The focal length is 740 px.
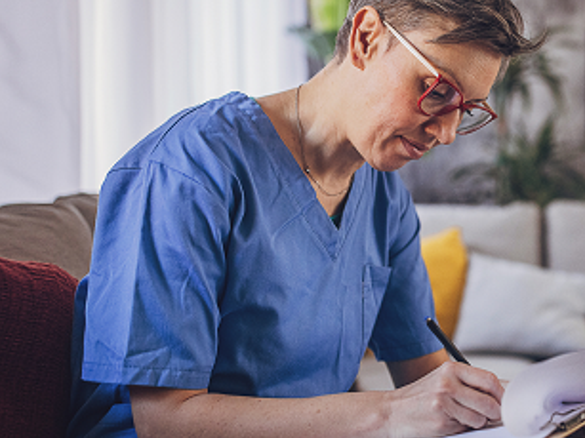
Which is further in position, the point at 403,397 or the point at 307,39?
the point at 307,39

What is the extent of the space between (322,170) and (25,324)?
0.41 meters

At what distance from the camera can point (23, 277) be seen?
3.06 ft

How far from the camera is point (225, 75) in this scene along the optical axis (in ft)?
8.23

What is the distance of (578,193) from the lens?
2.93 m

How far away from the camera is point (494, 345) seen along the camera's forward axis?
2.19 m

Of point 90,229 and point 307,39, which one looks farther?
point 307,39

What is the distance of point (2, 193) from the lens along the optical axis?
151cm

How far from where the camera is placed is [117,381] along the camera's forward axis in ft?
2.53

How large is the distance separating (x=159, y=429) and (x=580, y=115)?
8.68 feet

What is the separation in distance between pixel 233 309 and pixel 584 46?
8.42ft

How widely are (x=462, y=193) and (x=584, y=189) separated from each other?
511mm

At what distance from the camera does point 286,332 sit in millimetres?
889

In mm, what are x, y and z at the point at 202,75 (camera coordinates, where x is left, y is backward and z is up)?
(274, -2378, 449)

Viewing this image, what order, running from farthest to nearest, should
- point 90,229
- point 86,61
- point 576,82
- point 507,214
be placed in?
1. point 576,82
2. point 507,214
3. point 86,61
4. point 90,229

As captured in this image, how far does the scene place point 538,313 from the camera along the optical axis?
217cm

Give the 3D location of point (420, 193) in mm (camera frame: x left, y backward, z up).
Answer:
(-557, -3202, 112)

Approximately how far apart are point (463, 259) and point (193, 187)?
5.28 feet

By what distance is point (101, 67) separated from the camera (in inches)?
74.9

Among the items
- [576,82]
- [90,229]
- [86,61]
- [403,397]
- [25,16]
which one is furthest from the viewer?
[576,82]

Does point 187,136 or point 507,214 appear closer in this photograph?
point 187,136

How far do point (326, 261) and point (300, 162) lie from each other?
14 cm

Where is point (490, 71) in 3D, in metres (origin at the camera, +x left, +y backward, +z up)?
(-0.24, -0.90, 0.18)
